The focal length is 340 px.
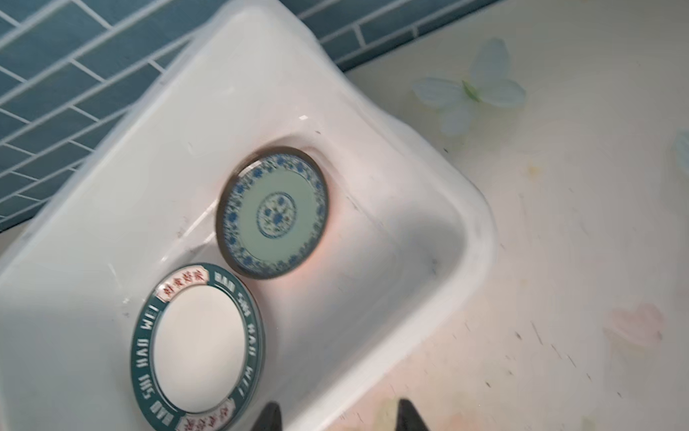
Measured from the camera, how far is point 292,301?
1.233 feet

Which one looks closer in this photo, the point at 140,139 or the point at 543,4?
the point at 140,139

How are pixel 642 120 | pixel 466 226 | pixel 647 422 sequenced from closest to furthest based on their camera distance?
pixel 466 226 < pixel 647 422 < pixel 642 120

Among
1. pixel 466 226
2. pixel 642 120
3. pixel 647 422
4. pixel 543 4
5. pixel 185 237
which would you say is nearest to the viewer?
pixel 466 226

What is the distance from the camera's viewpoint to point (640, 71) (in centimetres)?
32.5

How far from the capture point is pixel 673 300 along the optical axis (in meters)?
0.28

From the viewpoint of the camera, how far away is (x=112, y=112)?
427 millimetres

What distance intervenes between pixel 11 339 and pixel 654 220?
23.85 inches

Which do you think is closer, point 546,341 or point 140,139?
point 546,341

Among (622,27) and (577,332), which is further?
(622,27)

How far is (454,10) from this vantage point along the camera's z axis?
394 millimetres

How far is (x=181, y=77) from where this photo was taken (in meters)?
0.32

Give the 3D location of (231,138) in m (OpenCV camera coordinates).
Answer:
(-0.132, -0.084, 0.392)

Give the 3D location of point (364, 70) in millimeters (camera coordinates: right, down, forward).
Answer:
(24, -163, 412)

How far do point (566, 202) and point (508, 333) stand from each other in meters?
0.12

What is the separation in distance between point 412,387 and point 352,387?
14.6 centimetres

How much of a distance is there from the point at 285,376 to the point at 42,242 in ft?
0.93

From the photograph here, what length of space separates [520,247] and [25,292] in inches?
20.06

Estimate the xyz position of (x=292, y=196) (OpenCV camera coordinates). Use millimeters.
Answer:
(-59, -19, 382)

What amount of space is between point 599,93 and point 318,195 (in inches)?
11.22

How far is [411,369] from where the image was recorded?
0.32 meters

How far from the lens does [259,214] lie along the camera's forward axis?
394mm

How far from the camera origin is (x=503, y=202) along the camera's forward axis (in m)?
0.33
